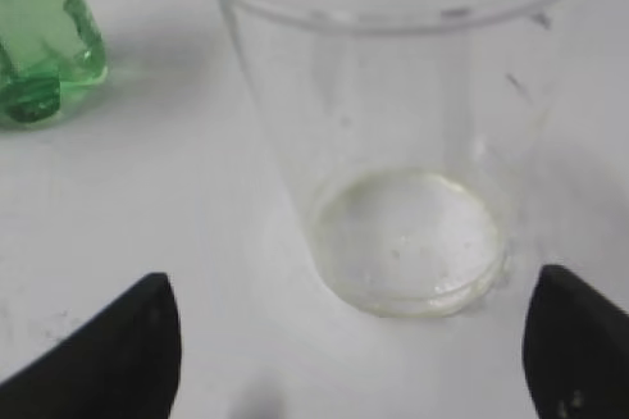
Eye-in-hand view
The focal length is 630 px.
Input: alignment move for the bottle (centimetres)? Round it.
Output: About 10 cm left and 3 cm up.
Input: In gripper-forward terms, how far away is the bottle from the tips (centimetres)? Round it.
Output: About 11 cm along the axis.
